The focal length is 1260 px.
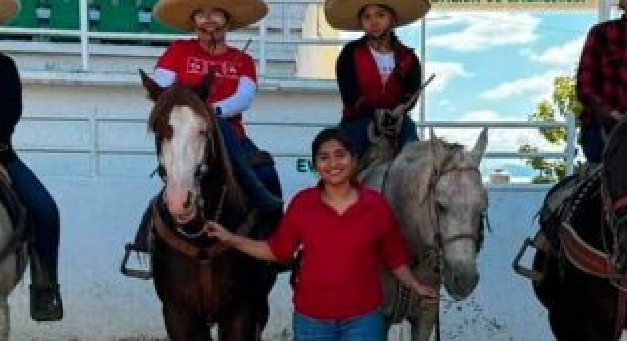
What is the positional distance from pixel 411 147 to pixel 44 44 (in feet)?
26.2

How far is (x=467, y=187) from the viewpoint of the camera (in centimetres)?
611

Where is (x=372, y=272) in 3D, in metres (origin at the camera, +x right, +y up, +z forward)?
(0.28, -0.49, 6.00)

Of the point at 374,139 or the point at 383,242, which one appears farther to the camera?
the point at 374,139

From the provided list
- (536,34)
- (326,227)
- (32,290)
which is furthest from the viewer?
(536,34)

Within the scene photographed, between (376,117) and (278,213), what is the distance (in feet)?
3.42

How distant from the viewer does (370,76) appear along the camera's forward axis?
7.49 m

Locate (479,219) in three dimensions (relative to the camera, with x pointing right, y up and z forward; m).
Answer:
(0.81, -0.24, 6.13)

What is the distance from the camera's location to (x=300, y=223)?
5.96 metres

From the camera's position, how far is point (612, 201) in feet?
19.7

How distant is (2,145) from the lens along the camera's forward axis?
23.4ft

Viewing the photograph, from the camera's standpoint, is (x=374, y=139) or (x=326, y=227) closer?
(x=326, y=227)

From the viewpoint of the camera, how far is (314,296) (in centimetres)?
597

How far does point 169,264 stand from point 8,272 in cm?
99

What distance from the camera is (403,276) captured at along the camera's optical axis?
5.95 meters

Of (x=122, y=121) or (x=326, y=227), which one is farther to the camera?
(x=122, y=121)

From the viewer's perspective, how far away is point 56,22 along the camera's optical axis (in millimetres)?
14655

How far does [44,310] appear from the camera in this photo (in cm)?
696

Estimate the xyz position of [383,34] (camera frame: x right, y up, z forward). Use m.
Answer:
(0.42, 0.81, 7.52)

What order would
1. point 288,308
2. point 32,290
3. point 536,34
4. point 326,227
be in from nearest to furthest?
point 326,227
point 32,290
point 288,308
point 536,34

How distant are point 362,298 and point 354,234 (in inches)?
12.1

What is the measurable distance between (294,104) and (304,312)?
5.20m

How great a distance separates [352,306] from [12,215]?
208cm
